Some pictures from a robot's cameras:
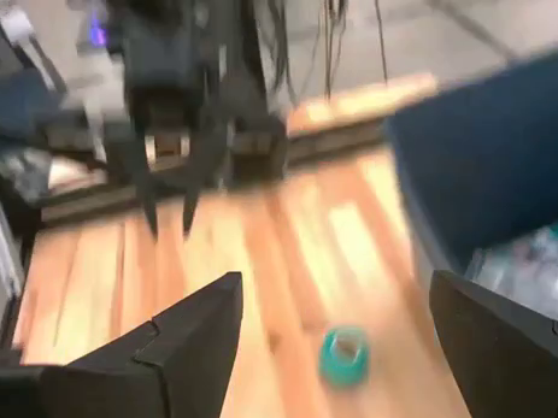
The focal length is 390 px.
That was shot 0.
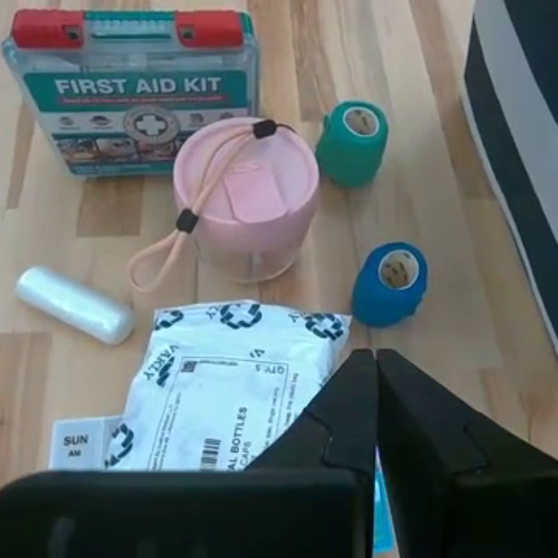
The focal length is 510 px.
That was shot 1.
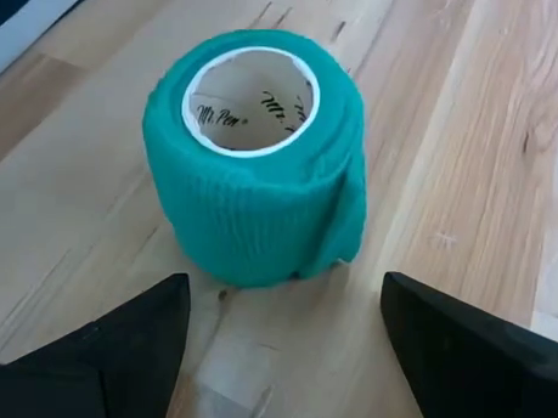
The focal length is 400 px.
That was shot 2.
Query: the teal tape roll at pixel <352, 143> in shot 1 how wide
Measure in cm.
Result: 5.1
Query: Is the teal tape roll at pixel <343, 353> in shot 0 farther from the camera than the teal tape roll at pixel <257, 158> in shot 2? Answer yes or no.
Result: Yes
